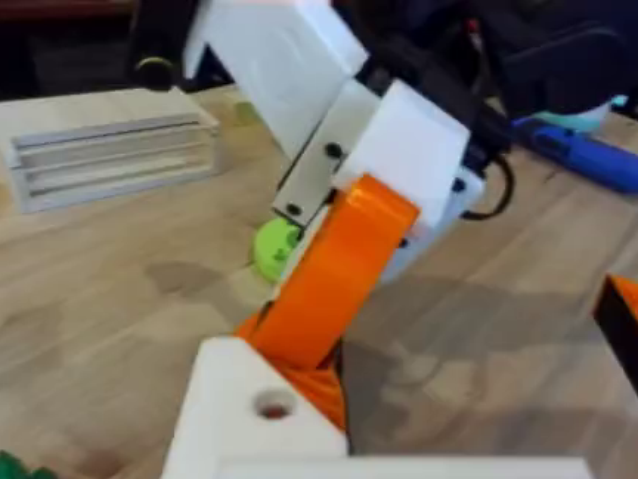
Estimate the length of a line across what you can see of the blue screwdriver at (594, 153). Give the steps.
True size ≈ 4.4 cm
Opposite edges: (586, 176), (599, 141)
Size in pixels = √((599 − 586)² + (176 − 141)²) = 37 px
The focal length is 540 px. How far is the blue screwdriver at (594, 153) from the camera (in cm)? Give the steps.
Distance from the camera = focal length × true size ÷ size in pixels = 540 × 4.4 ÷ 37 = 64.2 cm
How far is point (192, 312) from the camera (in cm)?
39.4
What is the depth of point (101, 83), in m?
2.83
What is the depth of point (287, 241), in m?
0.45
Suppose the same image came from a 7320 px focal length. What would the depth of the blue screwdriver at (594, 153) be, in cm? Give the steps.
Distance from the camera = focal length × true size ÷ size in pixels = 7320 × 4.4 ÷ 37 = 870.5 cm
